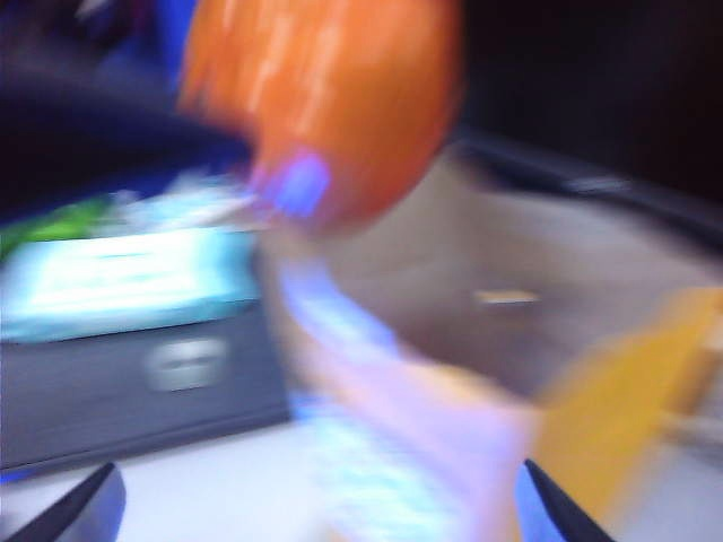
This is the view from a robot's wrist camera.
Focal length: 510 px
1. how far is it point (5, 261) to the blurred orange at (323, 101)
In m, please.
0.547 m.
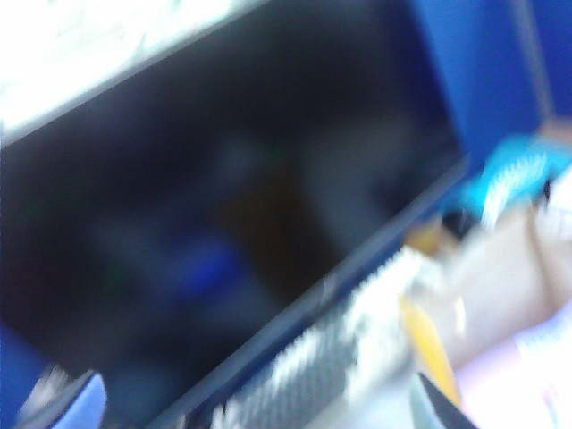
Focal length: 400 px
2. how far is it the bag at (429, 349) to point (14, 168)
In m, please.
0.378 m.
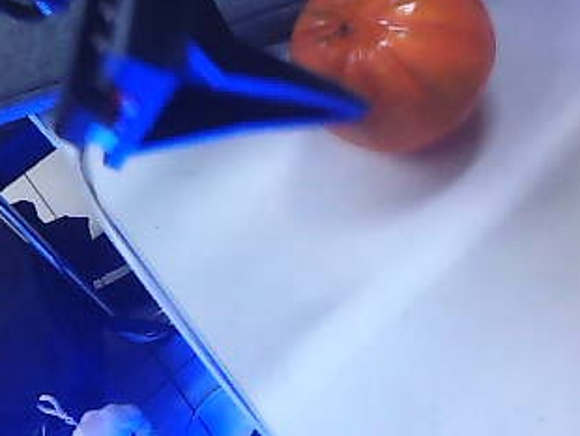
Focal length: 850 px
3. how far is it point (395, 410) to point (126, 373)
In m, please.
0.915 m.
